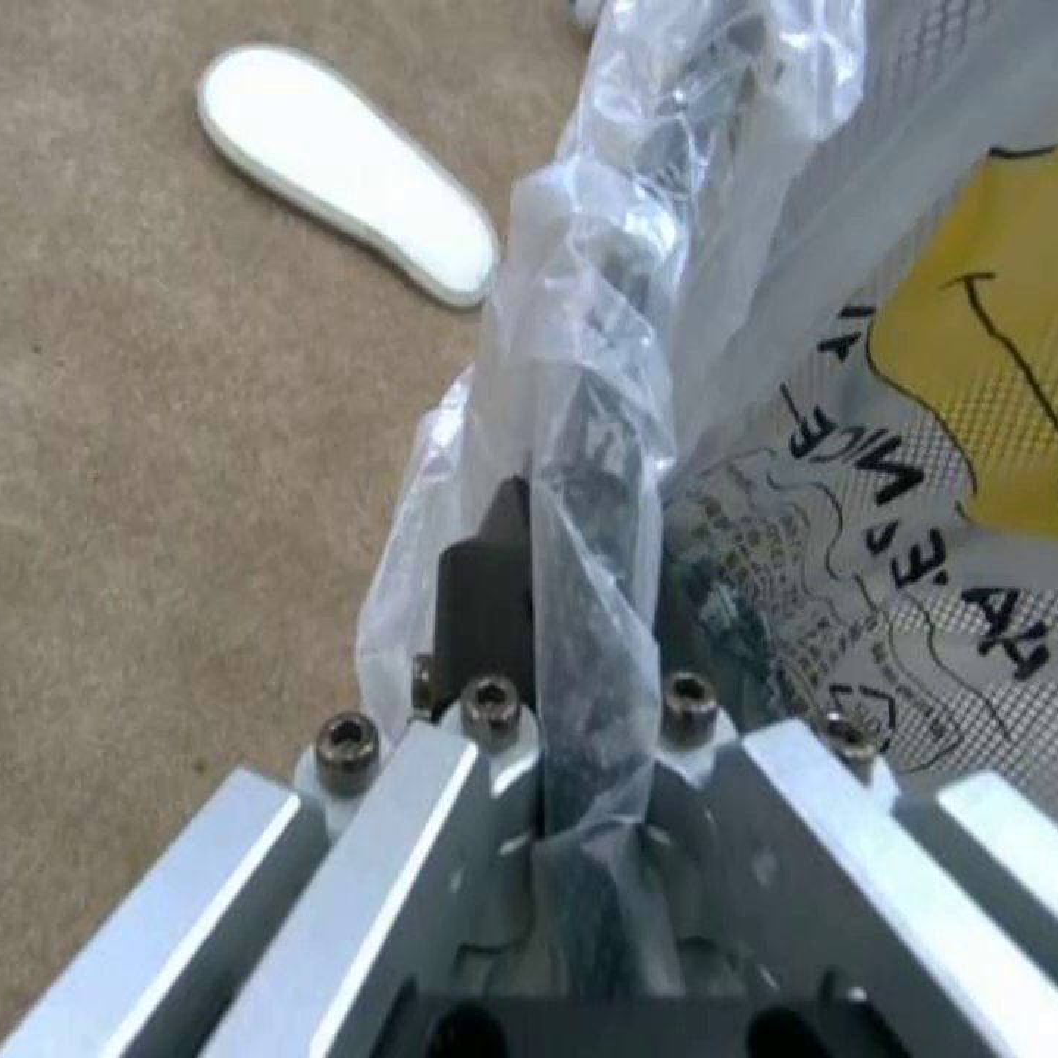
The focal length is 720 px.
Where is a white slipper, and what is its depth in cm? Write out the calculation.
Position in the image: (281, 112)
Opposite edges: (322, 218), (387, 119)
Size in pixels = sqrt((387 - 322)**2 + (218 - 119)**2) = 118 px
True size ~ 9.4 cm
Distance = focal length * true size / size in pixels = 720 * 9.4 / 118 = 57.4 cm
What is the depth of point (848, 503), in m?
0.240
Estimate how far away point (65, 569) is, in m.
0.404
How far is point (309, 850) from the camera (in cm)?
8.3
